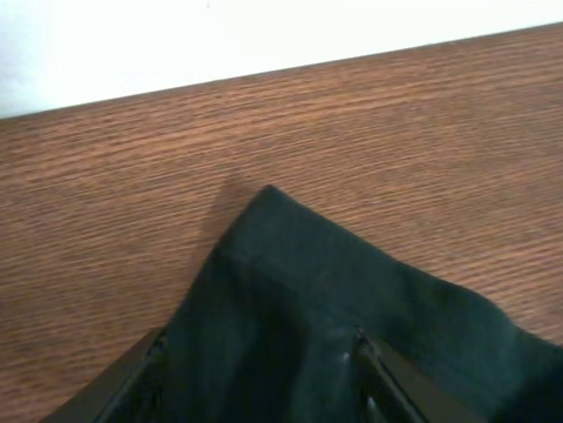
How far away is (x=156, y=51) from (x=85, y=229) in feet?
0.22

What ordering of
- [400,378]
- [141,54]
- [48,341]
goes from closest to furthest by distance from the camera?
[400,378], [48,341], [141,54]

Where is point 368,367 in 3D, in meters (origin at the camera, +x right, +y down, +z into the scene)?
(0.018, 0.032, 0.079)

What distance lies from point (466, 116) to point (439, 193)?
1.44 inches

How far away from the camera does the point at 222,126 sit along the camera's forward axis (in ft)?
0.46

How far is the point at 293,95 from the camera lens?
0.15 m

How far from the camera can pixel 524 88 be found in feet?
0.52

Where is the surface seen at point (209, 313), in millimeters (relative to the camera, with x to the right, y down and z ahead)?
(-22, 31, 116)

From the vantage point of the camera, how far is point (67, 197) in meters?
0.12

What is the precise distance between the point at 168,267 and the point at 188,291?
0.01 metres

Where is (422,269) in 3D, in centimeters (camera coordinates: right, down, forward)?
(4.6, 1.9, 12.7)

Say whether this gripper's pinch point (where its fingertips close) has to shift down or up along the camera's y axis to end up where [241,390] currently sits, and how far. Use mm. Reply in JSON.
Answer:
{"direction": "down", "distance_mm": 18}

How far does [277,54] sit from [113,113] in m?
0.07

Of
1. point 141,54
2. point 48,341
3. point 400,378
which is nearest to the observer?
point 400,378

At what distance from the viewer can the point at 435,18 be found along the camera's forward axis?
6.16 inches

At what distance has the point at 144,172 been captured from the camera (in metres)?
0.13

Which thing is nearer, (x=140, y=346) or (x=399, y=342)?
(x=140, y=346)

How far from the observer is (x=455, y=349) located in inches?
4.57

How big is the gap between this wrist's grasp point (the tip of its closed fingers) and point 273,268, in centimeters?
3.1

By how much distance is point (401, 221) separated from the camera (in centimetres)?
13.3

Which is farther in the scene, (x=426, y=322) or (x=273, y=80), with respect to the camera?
(x=273, y=80)

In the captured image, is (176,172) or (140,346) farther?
(176,172)

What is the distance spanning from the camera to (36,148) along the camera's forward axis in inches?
5.16

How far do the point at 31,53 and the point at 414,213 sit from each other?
139mm

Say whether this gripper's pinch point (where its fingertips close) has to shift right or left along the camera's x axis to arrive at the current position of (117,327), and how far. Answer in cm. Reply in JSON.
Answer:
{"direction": "left", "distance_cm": 4.4}

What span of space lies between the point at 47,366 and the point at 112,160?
6.8cm

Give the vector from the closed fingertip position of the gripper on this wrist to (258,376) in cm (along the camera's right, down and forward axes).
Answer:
(-0.1, 1.4, 1.6)
